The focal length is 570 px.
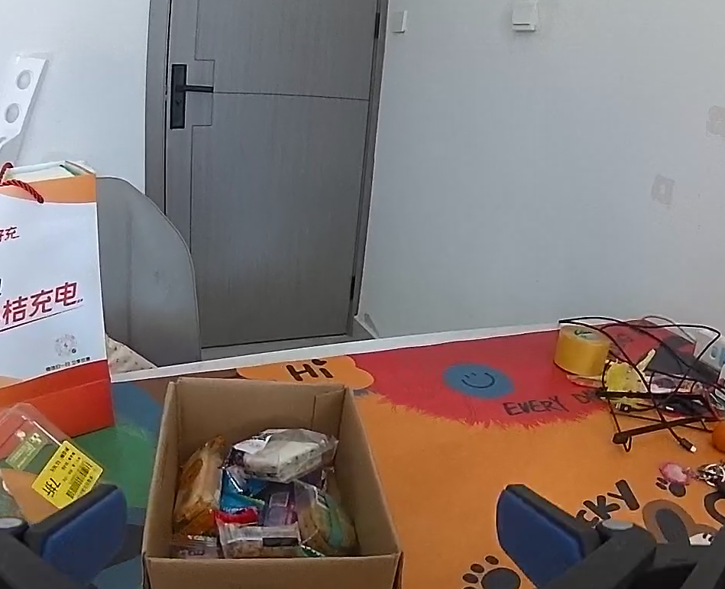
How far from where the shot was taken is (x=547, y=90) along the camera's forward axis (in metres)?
1.345

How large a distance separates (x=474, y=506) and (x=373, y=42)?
1.979 meters

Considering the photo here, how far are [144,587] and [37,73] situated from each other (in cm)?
178.5

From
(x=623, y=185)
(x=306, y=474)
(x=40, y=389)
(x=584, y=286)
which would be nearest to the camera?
(x=306, y=474)

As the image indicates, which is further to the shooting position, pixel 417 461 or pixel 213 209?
pixel 213 209

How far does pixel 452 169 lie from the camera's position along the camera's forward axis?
176.8cm

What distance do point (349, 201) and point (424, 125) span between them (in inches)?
20.32

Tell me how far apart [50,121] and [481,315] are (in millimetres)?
1553

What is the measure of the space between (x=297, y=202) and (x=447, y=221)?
654 millimetres

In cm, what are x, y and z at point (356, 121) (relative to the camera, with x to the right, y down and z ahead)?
(-1.6, -68.6, 217.7)

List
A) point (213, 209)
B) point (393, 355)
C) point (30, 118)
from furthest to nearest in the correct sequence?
point (213, 209)
point (30, 118)
point (393, 355)

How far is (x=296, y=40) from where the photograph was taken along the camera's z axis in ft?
6.431

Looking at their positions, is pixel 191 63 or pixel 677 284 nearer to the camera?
pixel 677 284

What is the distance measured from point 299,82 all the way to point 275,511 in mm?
1889

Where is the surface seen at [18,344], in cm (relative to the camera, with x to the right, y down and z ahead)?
(-31.4, 3.9, 45.3)

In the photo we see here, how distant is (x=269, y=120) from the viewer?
203.3cm

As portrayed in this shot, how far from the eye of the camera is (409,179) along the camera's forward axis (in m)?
2.021

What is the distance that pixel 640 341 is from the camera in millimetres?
940

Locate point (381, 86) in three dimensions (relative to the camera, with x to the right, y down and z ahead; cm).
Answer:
(8.5, -82.0, 213.9)

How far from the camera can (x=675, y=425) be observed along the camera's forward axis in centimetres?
66.0

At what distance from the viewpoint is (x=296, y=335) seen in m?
2.417

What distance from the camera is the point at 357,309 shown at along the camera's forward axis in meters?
2.483
